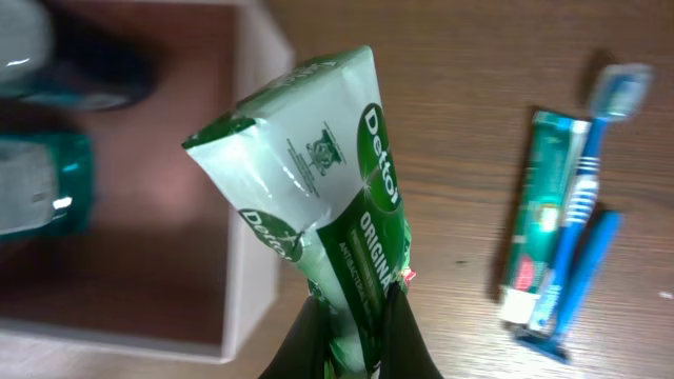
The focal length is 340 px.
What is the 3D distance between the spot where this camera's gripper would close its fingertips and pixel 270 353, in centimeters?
21.0

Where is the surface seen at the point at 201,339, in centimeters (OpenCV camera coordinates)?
(-7.4, 8.4, 18.9)

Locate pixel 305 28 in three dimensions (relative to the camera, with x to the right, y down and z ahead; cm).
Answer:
(-2.1, -11.9, 25.4)

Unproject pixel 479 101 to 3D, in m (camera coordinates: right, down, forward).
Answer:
(0.105, -0.062, 0.245)

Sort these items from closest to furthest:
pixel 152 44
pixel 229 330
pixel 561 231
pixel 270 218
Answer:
pixel 270 218 → pixel 229 330 → pixel 561 231 → pixel 152 44

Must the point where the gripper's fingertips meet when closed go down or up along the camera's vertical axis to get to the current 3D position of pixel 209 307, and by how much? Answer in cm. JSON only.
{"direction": "down", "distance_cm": 4.8}

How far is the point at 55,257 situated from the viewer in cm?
28.0

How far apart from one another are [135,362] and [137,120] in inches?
7.91

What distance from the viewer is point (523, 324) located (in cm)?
24.8

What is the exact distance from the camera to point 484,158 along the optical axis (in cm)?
24.7

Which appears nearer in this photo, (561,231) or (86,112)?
(561,231)

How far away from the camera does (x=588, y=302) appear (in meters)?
0.25

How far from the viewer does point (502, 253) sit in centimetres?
25.0

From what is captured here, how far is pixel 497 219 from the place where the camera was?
249mm

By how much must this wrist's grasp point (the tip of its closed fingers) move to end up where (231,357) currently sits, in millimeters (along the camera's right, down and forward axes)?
(-54, 55, 85)

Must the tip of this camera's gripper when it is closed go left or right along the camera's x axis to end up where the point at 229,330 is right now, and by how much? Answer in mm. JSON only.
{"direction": "left", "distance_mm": 55}

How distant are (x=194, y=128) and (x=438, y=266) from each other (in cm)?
21.5

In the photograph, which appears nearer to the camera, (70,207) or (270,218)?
(270,218)

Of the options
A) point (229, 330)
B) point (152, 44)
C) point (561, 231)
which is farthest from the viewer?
point (152, 44)

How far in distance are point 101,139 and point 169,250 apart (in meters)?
0.10

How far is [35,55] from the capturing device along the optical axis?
17.3 centimetres

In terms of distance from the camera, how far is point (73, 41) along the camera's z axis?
19.3 centimetres

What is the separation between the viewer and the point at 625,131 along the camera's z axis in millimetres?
237

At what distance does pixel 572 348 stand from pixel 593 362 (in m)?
0.02

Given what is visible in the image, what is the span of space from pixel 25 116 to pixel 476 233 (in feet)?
1.11

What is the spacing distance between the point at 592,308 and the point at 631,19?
20.5 centimetres

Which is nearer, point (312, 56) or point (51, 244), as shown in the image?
point (312, 56)
